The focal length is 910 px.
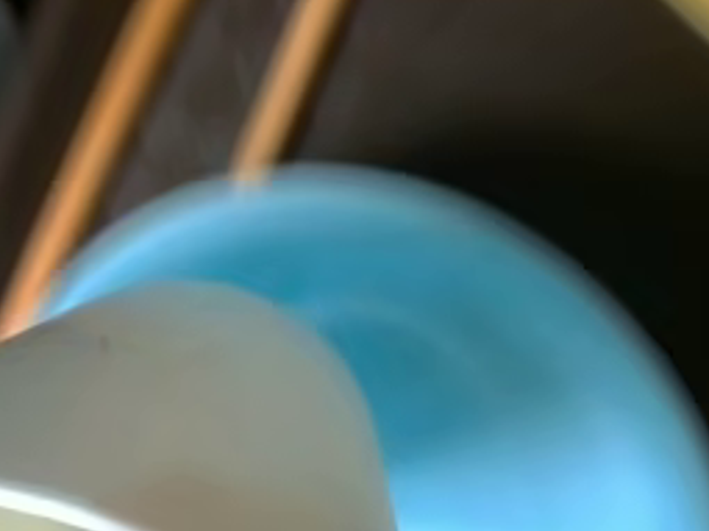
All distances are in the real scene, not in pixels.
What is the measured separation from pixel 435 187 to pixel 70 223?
0.261 feet

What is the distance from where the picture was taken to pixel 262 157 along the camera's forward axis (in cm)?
18.1

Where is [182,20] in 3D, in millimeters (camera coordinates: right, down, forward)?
(-35, -50, 189)

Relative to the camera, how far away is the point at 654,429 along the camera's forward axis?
14.9cm

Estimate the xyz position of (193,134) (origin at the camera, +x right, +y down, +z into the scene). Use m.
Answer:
(-0.033, -0.026, 0.188)

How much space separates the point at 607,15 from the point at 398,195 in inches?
1.94

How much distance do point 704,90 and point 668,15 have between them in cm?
1.5

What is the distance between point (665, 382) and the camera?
0.153 metres

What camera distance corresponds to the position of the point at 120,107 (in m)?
0.191

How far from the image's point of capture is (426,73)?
0.172 metres

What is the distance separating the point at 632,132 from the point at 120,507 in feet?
0.396

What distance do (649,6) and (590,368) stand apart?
0.210 ft

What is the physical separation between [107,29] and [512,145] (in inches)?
3.51

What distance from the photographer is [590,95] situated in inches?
6.33

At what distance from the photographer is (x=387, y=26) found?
17.5 cm

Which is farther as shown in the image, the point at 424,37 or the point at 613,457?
the point at 424,37

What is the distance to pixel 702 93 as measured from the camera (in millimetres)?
154

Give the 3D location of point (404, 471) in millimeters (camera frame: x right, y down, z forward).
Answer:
(9, 38, 162)

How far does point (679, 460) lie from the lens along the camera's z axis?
14.9cm

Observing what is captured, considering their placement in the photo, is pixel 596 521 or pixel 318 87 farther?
pixel 318 87
